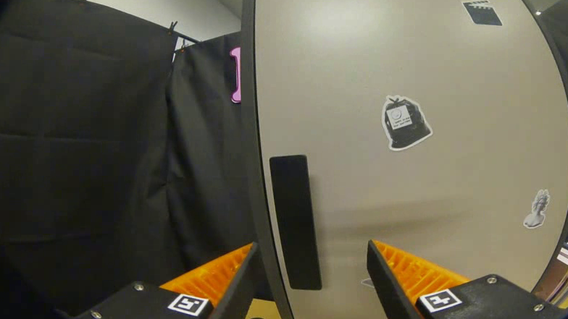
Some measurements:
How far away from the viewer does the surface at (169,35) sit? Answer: 107.6 cm
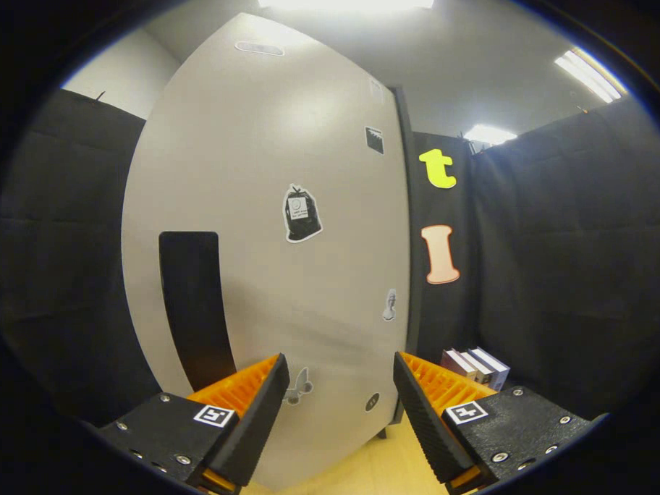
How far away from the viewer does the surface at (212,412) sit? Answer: 6.1 cm
